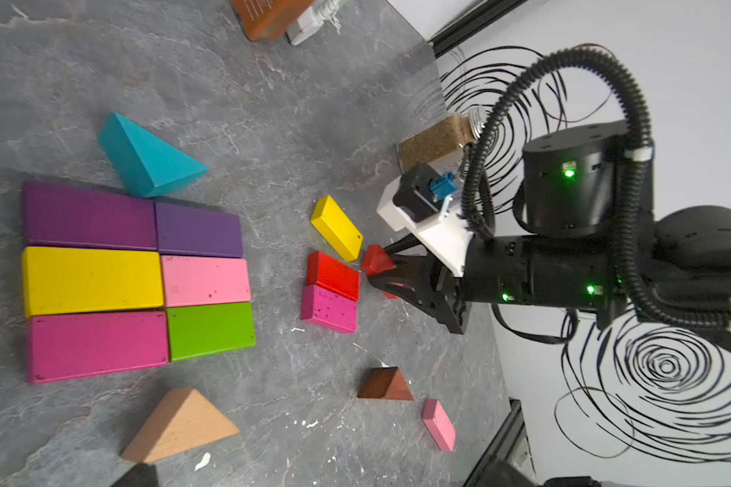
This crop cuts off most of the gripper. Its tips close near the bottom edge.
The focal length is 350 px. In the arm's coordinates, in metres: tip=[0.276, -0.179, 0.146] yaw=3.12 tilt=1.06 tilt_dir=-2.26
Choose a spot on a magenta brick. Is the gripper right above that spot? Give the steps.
Magenta brick: pixel (327, 308)
Going straight down, the gripper lands at: (137, 439)
Offset right in the image ≈ 0.148 m
Offset up in the image ≈ 0.086 m
Image right, in the arm's axes = (cos(yaw), sin(yaw)) = (cos(3.12), sin(3.12)) = (-1.000, 0.022)
Image up, in the arm's axes = (-sin(yaw), cos(yaw)) = (-0.022, -1.000)
Move = offset right × image right + offset up × image up = 0.148 × (-1.000, 0.022) + 0.086 × (-0.022, -1.000) = (-0.150, -0.083) m
New position = tip + move = (0.276, -0.179) + (-0.150, -0.083) = (0.126, -0.262) m
Length of the move = √((-0.150)² + (-0.083)²) = 0.171 m
Lined up (within 0.02 m)? 0.171 ≥ 0.02, so no
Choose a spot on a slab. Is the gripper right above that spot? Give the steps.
Slab: pixel (78, 345)
Going straight down, the gripper lands at: (137, 439)
Offset right in the image ≈ -0.032 m
Offset up in the image ≈ 0.041 m
Image right, in the arm's axes = (cos(yaw), sin(yaw)) = (cos(3.12), sin(3.12)) = (-1.000, 0.022)
Image up, in the arm's axes = (-sin(yaw), cos(yaw)) = (-0.022, -1.000)
Move = offset right × image right + offset up × image up = -0.032 × (-1.000, 0.022) + 0.041 × (-0.022, -1.000) = (0.031, -0.042) m
New position = tip + move = (0.276, -0.179) + (0.031, -0.042) = (0.307, -0.221) m
Length of the move = √(0.031² + (-0.042)²) = 0.052 m
Lined up (within 0.02 m)? 0.052 ≥ 0.02, so no
